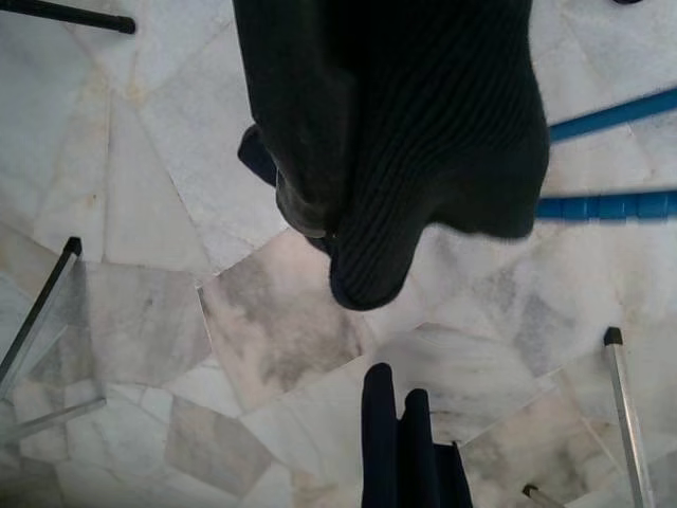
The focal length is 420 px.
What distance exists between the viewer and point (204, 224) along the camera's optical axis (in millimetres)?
769

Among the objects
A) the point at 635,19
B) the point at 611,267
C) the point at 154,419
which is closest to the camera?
the point at 635,19

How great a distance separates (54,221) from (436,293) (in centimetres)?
73.8

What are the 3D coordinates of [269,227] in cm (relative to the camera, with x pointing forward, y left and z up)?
(75.7, 12.5, 6.0)

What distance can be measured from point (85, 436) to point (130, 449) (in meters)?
0.117

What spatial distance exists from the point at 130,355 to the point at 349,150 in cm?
98.9

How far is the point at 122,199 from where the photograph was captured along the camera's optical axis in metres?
0.766

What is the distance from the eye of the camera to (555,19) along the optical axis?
0.587 metres

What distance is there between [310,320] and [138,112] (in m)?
0.476

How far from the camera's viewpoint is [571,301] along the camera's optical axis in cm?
75.7

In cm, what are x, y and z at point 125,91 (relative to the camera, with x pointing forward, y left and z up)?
(68.8, 35.1, 27.8)

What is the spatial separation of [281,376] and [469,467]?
469mm

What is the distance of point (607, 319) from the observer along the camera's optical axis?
2.516 feet

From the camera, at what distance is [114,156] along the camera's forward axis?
2.406ft

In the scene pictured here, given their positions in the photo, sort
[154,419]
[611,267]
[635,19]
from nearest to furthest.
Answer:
[635,19] → [611,267] → [154,419]

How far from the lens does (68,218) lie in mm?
794

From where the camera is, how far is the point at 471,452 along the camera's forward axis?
917mm

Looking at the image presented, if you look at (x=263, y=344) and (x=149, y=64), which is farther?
(x=263, y=344)

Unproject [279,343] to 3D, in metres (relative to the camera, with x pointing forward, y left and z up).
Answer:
(0.856, 0.120, -0.169)

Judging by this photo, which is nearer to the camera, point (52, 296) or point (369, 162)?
point (369, 162)

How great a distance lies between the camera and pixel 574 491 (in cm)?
93.4

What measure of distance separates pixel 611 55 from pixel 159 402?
1.081 metres

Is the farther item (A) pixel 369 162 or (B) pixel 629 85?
(B) pixel 629 85
